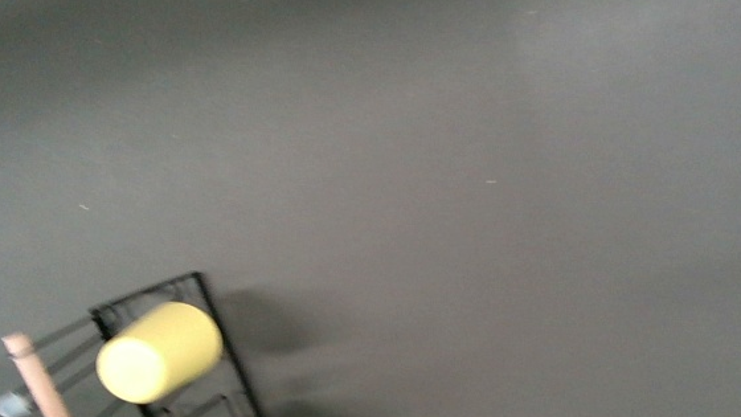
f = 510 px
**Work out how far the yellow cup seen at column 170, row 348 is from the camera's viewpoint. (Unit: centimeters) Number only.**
44.1

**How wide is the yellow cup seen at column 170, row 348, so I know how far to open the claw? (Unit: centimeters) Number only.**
7.0

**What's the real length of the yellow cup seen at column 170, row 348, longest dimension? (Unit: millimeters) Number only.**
109

